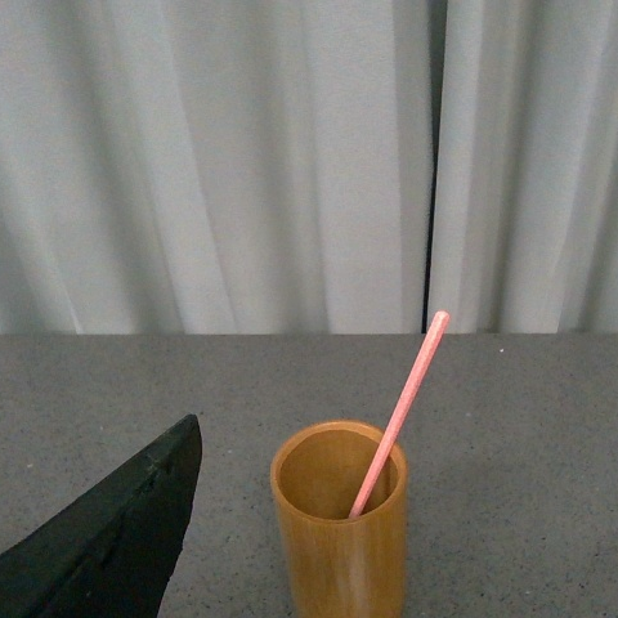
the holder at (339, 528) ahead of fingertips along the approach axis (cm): 10.3
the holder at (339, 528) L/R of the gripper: left
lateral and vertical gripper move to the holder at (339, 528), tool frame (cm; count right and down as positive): (-1.9, 16.5)
